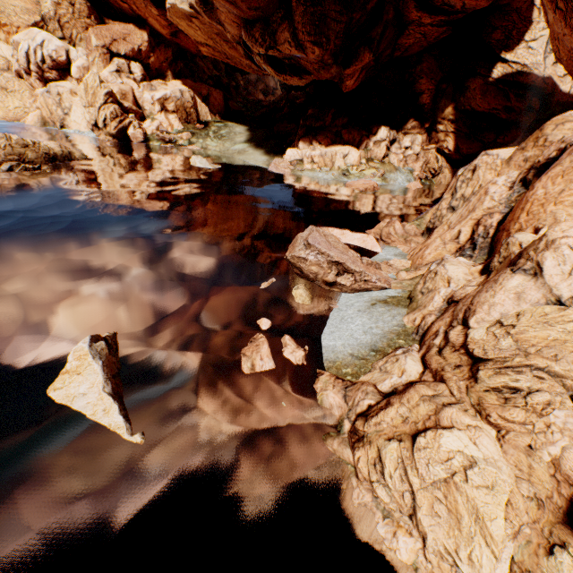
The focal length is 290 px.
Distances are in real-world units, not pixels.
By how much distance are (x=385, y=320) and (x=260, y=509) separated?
306 inches

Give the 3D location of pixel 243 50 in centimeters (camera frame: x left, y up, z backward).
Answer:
(573, 3114, -3781)

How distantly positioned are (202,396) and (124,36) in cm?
6493

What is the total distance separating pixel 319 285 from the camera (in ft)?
46.6

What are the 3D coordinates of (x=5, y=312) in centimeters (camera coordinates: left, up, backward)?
(1010, -95, -1030)

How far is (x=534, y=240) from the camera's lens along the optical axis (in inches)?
313

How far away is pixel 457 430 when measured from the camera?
5902 mm

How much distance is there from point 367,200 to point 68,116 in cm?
5142

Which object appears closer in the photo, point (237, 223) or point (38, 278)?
point (38, 278)

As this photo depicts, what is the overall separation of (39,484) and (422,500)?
784cm

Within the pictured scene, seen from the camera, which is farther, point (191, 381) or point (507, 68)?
point (507, 68)

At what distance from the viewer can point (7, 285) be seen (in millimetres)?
11602

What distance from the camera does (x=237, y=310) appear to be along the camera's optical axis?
11945 mm

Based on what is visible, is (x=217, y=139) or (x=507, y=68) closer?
(x=507, y=68)

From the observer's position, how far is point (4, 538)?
535 cm

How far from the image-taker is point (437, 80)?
39.3 m

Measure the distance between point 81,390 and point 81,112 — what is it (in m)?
57.6

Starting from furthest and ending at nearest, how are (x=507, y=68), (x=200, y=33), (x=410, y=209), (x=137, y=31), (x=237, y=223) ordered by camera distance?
(x=137, y=31)
(x=200, y=33)
(x=507, y=68)
(x=410, y=209)
(x=237, y=223)

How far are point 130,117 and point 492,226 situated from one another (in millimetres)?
52673

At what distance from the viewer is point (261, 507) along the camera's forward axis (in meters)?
6.21

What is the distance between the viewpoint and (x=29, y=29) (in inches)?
1922

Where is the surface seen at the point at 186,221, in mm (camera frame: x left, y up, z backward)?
(6849, 4453, -19656)

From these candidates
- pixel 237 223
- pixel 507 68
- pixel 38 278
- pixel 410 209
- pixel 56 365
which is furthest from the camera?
pixel 507 68
